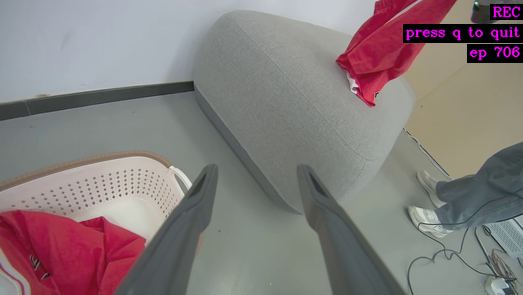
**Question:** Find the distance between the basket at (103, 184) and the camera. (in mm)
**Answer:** 358

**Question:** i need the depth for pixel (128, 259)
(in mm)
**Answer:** 329

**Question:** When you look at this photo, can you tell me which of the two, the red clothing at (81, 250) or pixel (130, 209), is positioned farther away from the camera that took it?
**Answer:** pixel (130, 209)

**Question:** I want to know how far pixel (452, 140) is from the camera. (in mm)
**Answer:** 1385

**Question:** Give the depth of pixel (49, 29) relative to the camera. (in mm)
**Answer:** 343

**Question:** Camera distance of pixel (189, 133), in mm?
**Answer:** 622

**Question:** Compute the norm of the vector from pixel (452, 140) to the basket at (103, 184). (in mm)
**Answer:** 1962

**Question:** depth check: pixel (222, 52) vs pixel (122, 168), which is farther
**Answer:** pixel (222, 52)

